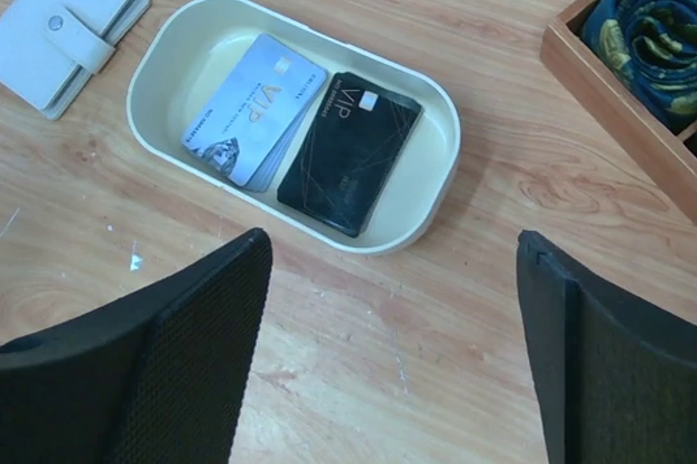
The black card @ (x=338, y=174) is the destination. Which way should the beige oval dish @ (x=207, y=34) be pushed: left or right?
right
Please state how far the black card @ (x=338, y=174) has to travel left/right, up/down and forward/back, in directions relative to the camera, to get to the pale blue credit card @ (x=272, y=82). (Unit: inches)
left: 1.7 inches, up: 2.2 inches and forward: 0.7 inches
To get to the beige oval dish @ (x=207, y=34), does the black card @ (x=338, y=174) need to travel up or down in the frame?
up
